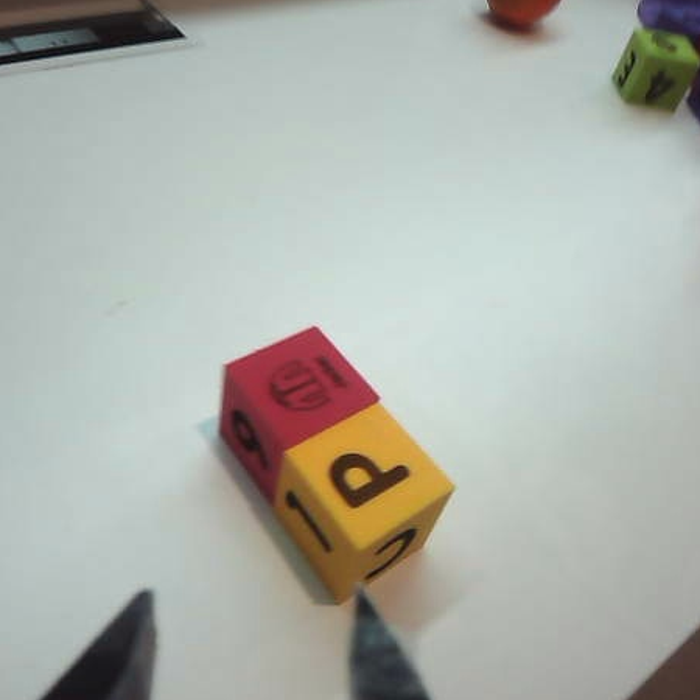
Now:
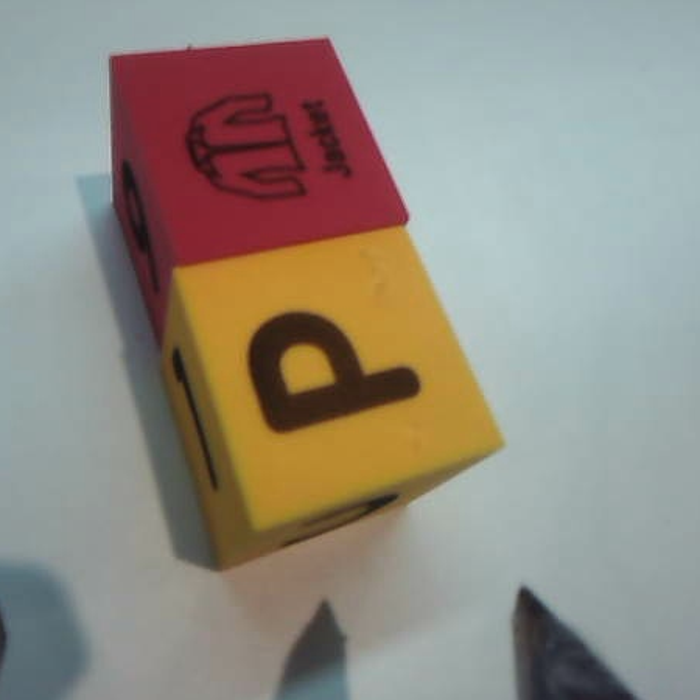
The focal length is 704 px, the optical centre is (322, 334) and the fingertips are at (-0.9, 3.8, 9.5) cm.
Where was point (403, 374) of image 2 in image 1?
[400, 469]
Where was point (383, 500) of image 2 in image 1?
[408, 534]
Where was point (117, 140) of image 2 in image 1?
[228, 402]
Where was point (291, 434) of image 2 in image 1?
[360, 507]
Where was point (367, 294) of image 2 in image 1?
[373, 438]
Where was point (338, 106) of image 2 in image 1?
[331, 356]
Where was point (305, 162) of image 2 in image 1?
[325, 386]
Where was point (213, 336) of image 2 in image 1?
[312, 473]
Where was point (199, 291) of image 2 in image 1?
[300, 456]
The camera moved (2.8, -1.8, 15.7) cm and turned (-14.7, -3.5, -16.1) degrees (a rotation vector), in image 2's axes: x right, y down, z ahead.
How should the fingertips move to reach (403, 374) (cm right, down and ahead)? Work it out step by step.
Same point in image 1: (400, 469)
Lens distortion: small
Without the rotation = (400, 469) rotated by (14.7, 3.5, 16.1) degrees = (427, 311)
Parallax in y = 311 - 374 = -63 px
Pixels from centre = 311 - 334 = -23 px
Depth = (focal length * move down - pixels from centre * move ahead) / parallax = (704 * (-1.8) - (-23) * 15.7) / (-63) = (-1267.2 - (-361.1)) / (-63) = -906.1 / (-63) = 14.4 cm
Right of the camera = (x - centre x) * depth / focal length = (403 - 322) * 14.4 / 704 = 1.7 cm
Down from the camera = (y - centre y) * depth / focal length = (374 - 334) * 14.4 / 704 = 0.8 cm
Offset = (right, down, depth) - fingertips = (1.7, 0.8, 14.4) - (-0.9, 3.8, 9.5) = (2.6, -3.0, 4.9) cm
Between the fingers? no
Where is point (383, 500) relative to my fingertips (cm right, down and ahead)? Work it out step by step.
Same point in image 1: (408, 534)
Lens distortion: small
Without the rotation = (408, 534) rotated by (14.7, 3.5, 16.1) degrees = (415, 372)
Parallax in y = 372 - 500 = -128 px
Pixels from centre = 372 - 334 = 38 px
Depth = (focal length * move down - pixels from centre * move ahead) / parallax = (704 * (-1.8) - 38 * 15.7) / (-128) = (-1267.2 - 596.6) / (-128) = -1863.8 / (-128) = 14.6 cm
Right of the camera = (x - centre x) * depth / focal length = (383 - 322) * 14.6 / 704 = 1.3 cm
Down from the camera = (y - centre y) * depth / focal length = (500 - 334) * 14.6 / 704 = 3.4 cm
Offset = (right, down, depth) - fingertips = (1.3, 3.4, 14.6) - (-0.9, 3.8, 9.5) = (2.2, -0.4, 5.1) cm
Between the fingers? no
